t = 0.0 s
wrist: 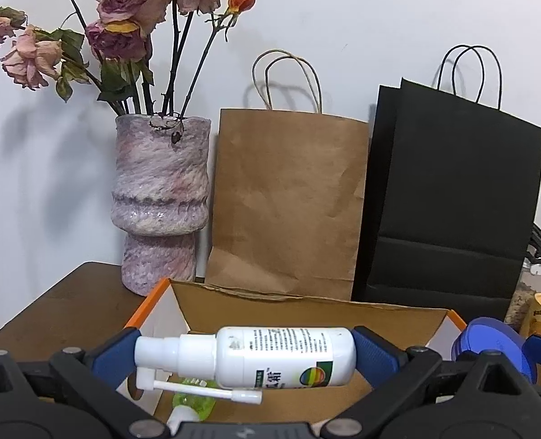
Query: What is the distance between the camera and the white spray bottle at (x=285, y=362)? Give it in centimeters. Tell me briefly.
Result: 12.3 centimetres, roughly.
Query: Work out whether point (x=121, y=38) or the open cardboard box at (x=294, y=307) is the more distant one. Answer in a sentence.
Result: The open cardboard box at (x=294, y=307) is the more distant one.
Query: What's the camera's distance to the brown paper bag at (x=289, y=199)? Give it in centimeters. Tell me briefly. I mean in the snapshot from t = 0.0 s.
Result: About 44.1 centimetres from the camera.
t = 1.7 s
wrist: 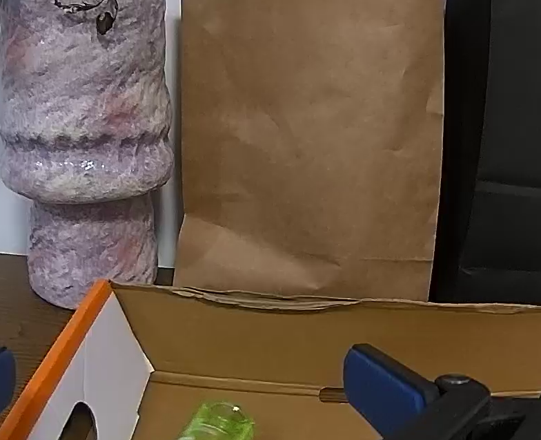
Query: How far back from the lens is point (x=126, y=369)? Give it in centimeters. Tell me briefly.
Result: Looks like 27.0 centimetres.
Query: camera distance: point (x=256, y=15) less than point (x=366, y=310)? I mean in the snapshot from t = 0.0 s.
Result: No.
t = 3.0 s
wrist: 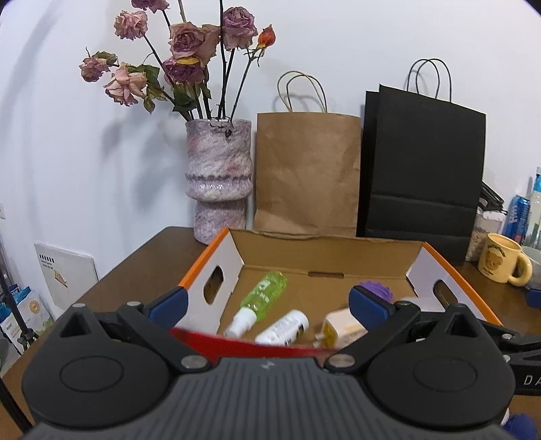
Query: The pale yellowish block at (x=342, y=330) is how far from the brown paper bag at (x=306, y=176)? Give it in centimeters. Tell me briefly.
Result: ~31.3 centimetres
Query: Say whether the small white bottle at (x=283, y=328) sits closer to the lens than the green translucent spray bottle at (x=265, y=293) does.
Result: Yes.
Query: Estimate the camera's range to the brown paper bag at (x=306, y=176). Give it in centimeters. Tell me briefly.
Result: Estimated at 46.7 centimetres.
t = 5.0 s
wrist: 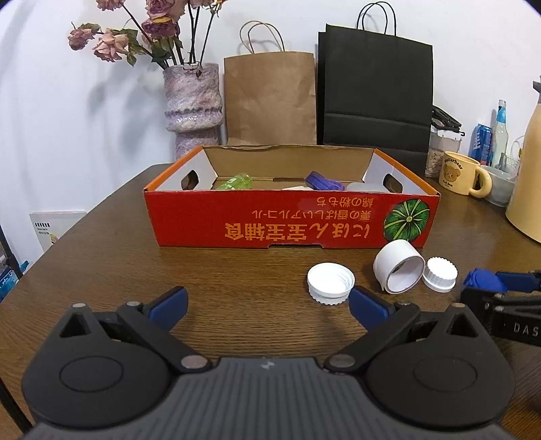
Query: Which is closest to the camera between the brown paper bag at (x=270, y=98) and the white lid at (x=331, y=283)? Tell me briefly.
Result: The white lid, it seems.
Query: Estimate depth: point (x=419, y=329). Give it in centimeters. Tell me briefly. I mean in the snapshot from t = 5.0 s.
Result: Roughly 8.0 centimetres.
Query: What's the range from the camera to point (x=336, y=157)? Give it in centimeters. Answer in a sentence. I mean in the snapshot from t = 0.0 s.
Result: That's 43.1 centimetres.
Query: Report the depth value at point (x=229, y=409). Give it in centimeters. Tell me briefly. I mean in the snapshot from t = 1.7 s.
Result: Roughly 24.9 centimetres from the viewpoint.
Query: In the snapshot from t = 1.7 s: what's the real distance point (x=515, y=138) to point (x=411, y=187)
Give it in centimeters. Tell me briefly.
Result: Roughly 8.9 centimetres.
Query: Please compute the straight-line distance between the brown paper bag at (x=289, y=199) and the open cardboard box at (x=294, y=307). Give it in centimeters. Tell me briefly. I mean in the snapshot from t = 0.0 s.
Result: Looks like 15.1 centimetres.
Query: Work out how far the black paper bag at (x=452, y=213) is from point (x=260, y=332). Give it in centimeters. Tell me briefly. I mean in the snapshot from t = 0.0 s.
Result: 35.9 centimetres or so.
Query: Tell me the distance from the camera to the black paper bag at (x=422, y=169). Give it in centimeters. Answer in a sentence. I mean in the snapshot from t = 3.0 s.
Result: The black paper bag at (x=422, y=169) sits about 39.1 centimetres away.
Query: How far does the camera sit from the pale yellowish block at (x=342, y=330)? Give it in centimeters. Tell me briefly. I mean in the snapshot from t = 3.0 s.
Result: 22.1 centimetres.
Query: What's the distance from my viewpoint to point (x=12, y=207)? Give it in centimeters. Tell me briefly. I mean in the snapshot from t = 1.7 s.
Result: Maybe 46.6 centimetres.
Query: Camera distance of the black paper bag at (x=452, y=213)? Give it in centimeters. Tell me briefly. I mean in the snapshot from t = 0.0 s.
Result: Approximately 39.4 centimetres.
